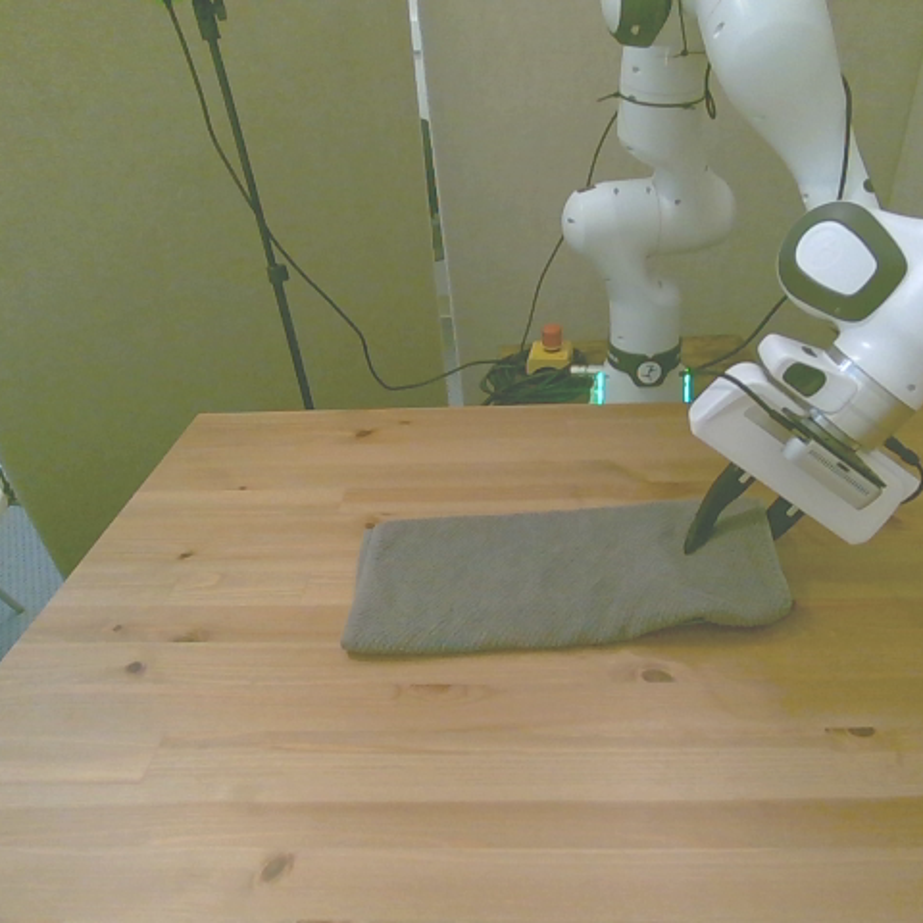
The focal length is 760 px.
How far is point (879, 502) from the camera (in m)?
0.652
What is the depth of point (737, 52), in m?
0.672
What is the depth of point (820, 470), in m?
0.645
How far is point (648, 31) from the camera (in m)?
0.794
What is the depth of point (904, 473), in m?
0.644
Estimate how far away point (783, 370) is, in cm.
59.7
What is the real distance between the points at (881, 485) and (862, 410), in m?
0.089
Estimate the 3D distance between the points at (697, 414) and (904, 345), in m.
0.164
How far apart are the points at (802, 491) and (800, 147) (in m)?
0.336
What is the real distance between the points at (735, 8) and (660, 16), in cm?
12.3
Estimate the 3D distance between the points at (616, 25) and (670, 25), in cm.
5.7
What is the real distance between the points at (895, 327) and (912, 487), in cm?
15.8
